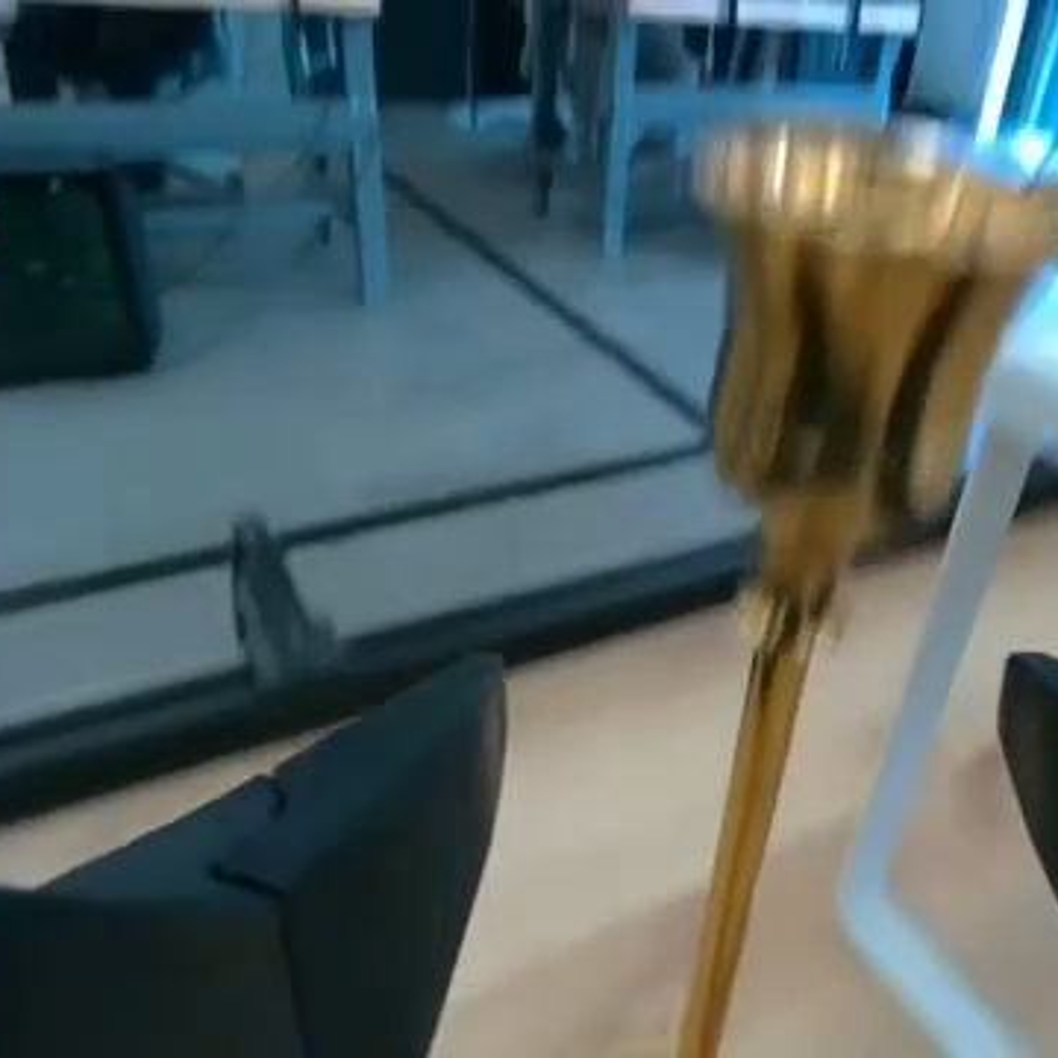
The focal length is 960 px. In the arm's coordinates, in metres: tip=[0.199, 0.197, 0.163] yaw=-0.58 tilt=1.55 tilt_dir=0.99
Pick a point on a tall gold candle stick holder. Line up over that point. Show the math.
Tall gold candle stick holder: pixel (821, 468)
Going straight down, the gripper lands at: (761, 707)
Error right in the picture ~ -0.001 m
Error up in the picture ~ -0.011 m (as if seen from straight overhead; perspective puts the point's pixel above the landing spot)
Picture right, in the arm's axes = (cos(yaw), sin(yaw)) = (cos(-0.58), sin(-0.58)) = (0.836, -0.548)
Picture up, in the arm's axes = (-sin(yaw), cos(yaw)) = (0.548, 0.836)
Move = error right * picture right + error up * picture up = -0.001 * (0.836, -0.548) + (-0.011) * (0.548, 0.836) = (-0.007, -0.009) m
New position = tip + move = (0.199, 0.197) + (-0.007, -0.009) = (0.192, 0.188) m
Length of the move = sqrt((-0.007)**2 + (-0.009)**2) = 0.011 m
Lined up before the move (within 0.02 m)? 0.011 < 0.02, so yes
